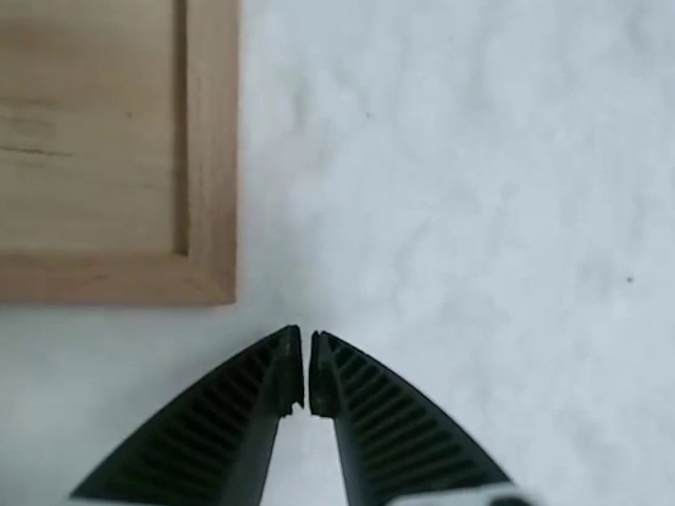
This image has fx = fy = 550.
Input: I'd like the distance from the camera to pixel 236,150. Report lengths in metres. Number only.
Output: 0.115
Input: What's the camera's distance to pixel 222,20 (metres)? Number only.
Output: 0.110
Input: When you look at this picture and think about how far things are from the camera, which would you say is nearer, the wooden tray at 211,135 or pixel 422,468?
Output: pixel 422,468
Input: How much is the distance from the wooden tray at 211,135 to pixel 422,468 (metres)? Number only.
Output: 0.075
